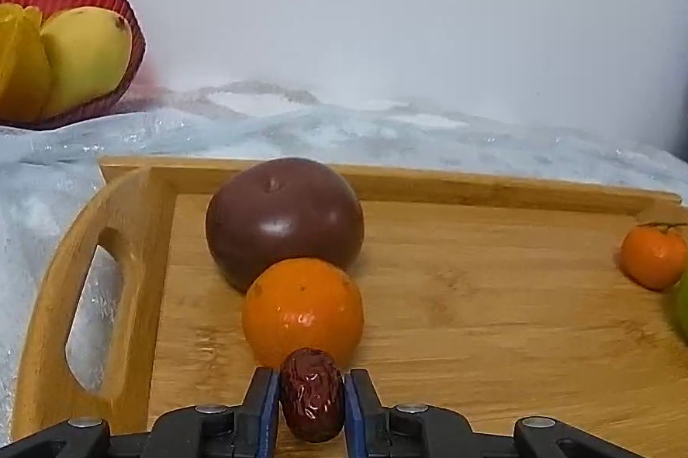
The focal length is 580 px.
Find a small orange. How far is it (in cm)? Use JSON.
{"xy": [302, 304], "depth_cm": 19.0}
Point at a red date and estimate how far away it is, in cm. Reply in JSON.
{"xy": [311, 385], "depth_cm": 14.2}
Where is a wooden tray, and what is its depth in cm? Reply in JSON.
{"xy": [501, 308], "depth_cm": 25.5}
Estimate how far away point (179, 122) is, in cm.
40.8
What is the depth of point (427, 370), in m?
0.22
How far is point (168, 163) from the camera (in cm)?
30.3
